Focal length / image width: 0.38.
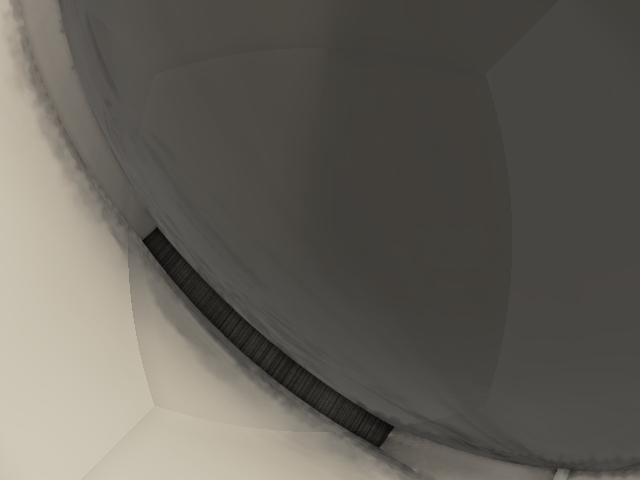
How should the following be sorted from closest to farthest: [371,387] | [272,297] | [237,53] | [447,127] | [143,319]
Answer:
[447,127]
[237,53]
[143,319]
[272,297]
[371,387]

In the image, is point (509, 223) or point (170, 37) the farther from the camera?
point (170, 37)

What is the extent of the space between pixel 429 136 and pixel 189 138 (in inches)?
7.40

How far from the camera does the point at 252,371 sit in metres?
0.79

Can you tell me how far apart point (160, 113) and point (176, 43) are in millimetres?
105

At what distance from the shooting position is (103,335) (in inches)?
4.94

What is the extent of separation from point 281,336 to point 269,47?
29.11 inches

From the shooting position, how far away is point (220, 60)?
92mm

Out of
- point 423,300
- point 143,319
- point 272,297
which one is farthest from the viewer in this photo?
point 272,297

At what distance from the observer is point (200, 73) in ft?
0.35

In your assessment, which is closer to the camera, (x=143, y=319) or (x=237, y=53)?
(x=237, y=53)

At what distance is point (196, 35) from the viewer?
8.6cm

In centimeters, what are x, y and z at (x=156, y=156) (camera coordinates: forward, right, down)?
(28.6, -23.7, -12.1)

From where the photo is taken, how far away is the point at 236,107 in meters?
0.11

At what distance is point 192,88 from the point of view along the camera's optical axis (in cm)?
12.2

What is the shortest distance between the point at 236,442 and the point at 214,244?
1.004ft

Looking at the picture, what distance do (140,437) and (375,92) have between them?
0.607 ft

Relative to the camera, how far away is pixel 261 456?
0.527 feet

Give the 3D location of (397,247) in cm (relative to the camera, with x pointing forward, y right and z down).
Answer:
(11.1, 3.6, 0.4)

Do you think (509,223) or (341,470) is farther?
(341,470)

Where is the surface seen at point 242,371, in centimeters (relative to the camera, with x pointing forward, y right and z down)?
(60.1, -22.0, 37.3)

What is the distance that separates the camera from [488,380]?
13.7 centimetres

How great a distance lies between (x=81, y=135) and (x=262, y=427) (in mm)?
1370
